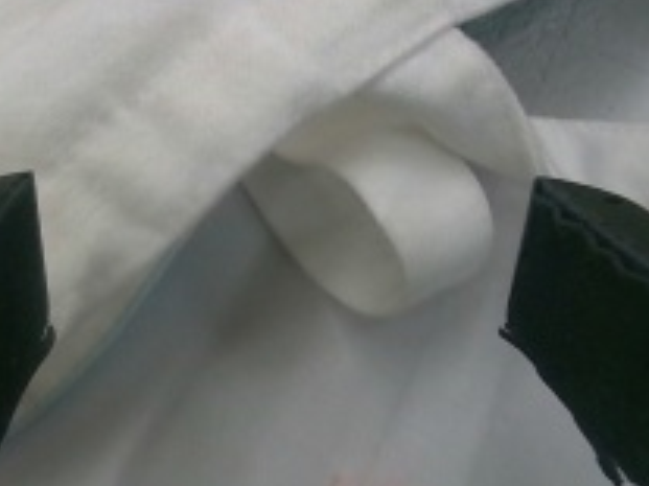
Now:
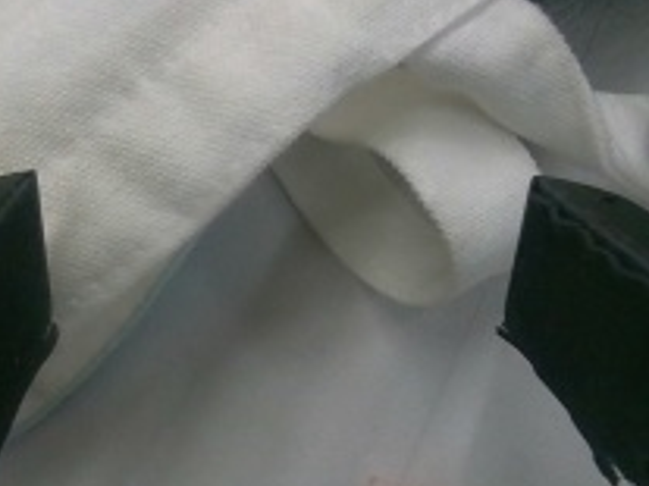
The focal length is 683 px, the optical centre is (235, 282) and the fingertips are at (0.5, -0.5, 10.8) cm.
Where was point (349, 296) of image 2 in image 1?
[316, 308]
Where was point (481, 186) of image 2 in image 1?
[430, 206]
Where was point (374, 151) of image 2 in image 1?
[333, 174]
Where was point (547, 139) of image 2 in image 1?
[491, 162]
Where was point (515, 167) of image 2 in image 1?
[462, 188]
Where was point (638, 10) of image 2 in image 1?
[589, 40]
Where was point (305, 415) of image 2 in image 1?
[274, 419]
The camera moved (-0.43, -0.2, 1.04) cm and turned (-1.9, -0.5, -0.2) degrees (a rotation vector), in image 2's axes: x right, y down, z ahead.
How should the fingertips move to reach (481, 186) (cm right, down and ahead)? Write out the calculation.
Match in image 1: (430, 206)
Lens distortion: small
Without the rotation = (430, 206) rotated by (1.9, 0.5, 0.2) degrees = (438, 183)
Parallax in x = 438 − 481 = -43 px
Pixels from centre = 438 − 235 = 203 px
Depth = (focal length × move right − pixels from centre × move ahead) ÷ parallax = (683 × (-0.43) − 203 × 1.04) ÷ (-43) = (-293.69 − 211.12) ÷ (-43) = -504.81 ÷ (-43) = 11.7 cm
Right of the camera = (x − centre x) × depth ÷ focal length = (481 − 235) × 11.7 ÷ 683 = 4.2 cm
Down from the camera = (y − centre y) × depth ÷ focal length = (186 − 282) × 11.7 ÷ 683 = -1.6 cm
From the fingertips = (right, down, depth) − fingertips = (4.2, -1.6, 11.7) − (0.5, -0.5, 10.8) = (3.7, -1.1, 0.9) cm
Between the fingers? maybe
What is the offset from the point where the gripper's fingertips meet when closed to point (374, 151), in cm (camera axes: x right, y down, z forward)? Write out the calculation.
Match in image 1: (333, 174)
Lens distortion: small
Without the rotation = (333, 174) rotated by (1.9, 0.5, 0.2) degrees = (340, 151)
Parallax in x = 340 − 374 = -34 px
Pixels from centre = 340 − 235 = 105 px
Depth = (focal length × move right − pixels from centre × move ahead) ÷ parallax = (683 × (-0.43) − 105 × 1.04) ÷ (-34) = (-293.69 − 109.2) ÷ (-34) = -402.89 ÷ (-34) = 11.8 cm
Right of the camera = (x − centre x) × depth ÷ focal length = (374 − 235) × 11.8 ÷ 683 = 2.4 cm
Down from the camera = (y − centre y) × depth ÷ focal length = (151 − 282) × 11.8 ÷ 683 = -2.3 cm
From the fingertips = (right, down, depth) − fingertips = (2.4, -2.3, 11.8) − (0.5, -0.5, 10.8) = (1.9, -1.8, 1.0) cm
Between the fingers? no
